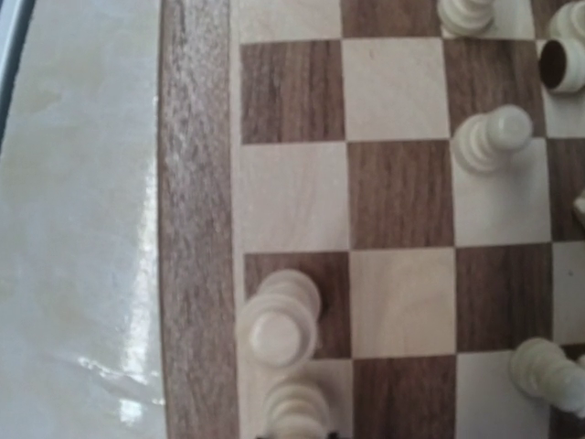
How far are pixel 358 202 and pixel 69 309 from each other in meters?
0.110

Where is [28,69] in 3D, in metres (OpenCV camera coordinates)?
(-0.100, -0.058, 0.162)

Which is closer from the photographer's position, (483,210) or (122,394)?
(483,210)

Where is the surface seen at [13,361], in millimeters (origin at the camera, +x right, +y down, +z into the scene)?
(-105, 54, 159)

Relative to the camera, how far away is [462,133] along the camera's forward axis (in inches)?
4.78

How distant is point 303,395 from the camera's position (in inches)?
4.60

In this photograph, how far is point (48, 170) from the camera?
0.160 metres

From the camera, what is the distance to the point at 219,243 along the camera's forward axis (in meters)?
0.131

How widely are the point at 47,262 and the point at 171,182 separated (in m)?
0.066

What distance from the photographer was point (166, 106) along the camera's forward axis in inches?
5.25

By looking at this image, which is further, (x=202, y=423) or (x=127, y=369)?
(x=127, y=369)

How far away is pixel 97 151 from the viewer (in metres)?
0.159

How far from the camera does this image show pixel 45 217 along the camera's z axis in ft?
0.524

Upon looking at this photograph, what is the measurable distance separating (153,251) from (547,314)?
0.417 feet

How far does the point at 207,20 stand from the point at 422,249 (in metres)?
0.092

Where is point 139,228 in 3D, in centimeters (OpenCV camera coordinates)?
(-5.2, 0.3, 15.7)

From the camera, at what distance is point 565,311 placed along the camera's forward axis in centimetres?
12.4

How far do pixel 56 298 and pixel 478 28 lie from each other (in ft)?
0.546

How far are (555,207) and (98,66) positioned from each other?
16.1 centimetres

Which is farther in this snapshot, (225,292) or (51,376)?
(51,376)

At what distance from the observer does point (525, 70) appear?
0.414 feet
